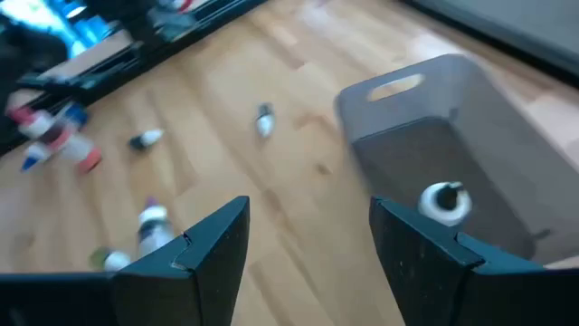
Question: Give me the depth of the surface at [200, 199].
Answer: 36 cm

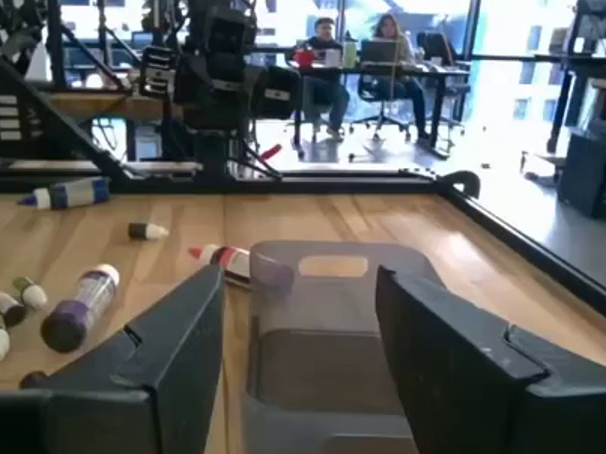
Question: Give me the depth of the surface at [599, 257].
Answer: 284 cm

